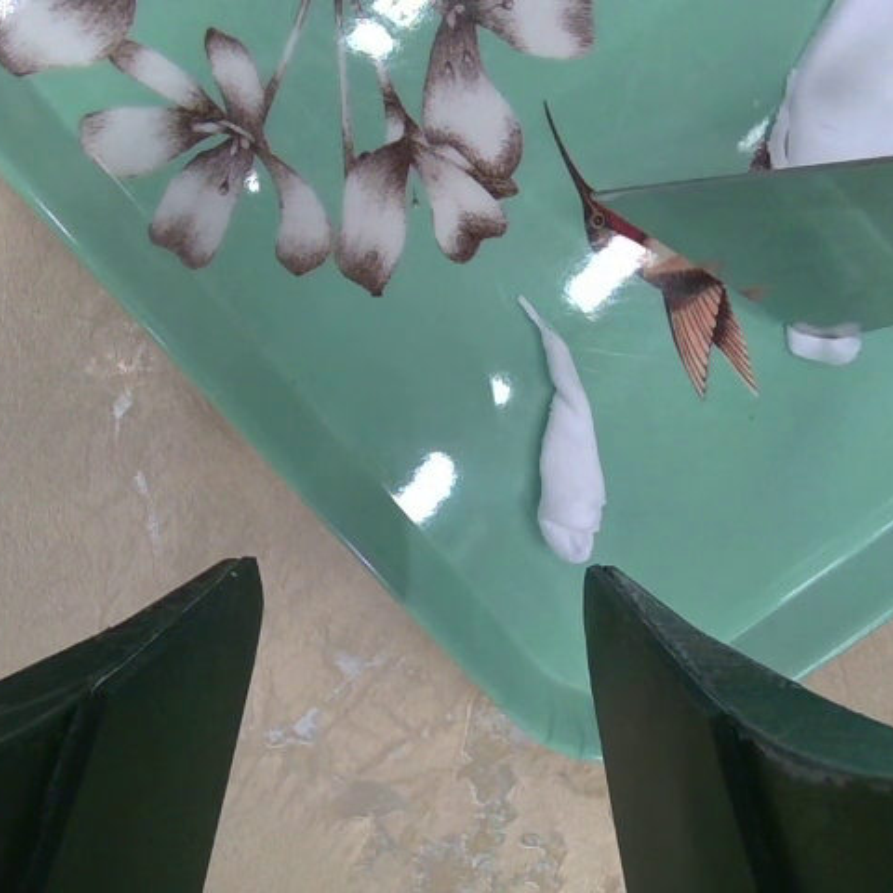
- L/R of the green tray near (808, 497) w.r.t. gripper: right
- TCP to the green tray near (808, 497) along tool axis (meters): 0.05
